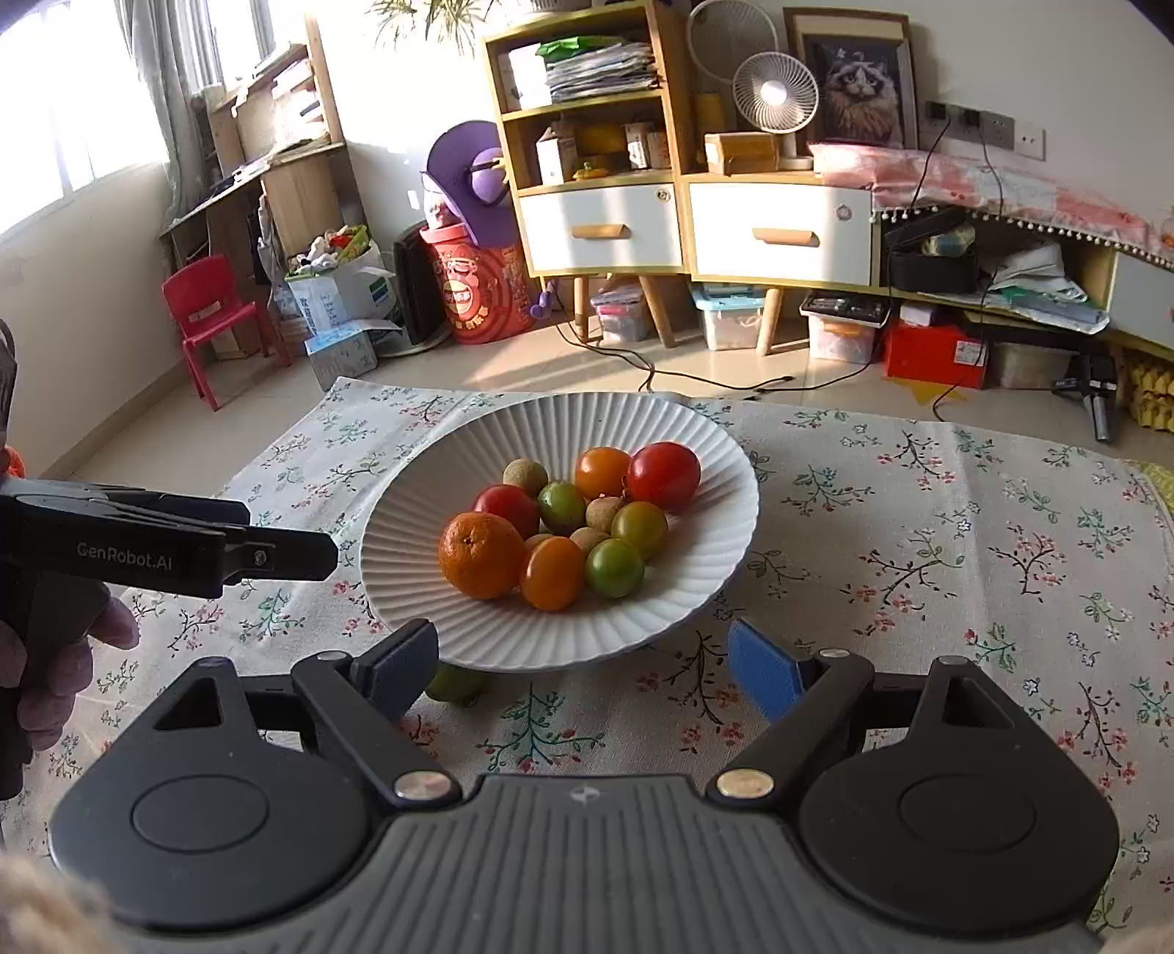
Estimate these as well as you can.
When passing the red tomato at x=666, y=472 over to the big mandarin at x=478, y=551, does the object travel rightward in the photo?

No.

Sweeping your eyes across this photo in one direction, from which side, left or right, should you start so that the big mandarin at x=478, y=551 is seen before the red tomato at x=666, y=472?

Left.

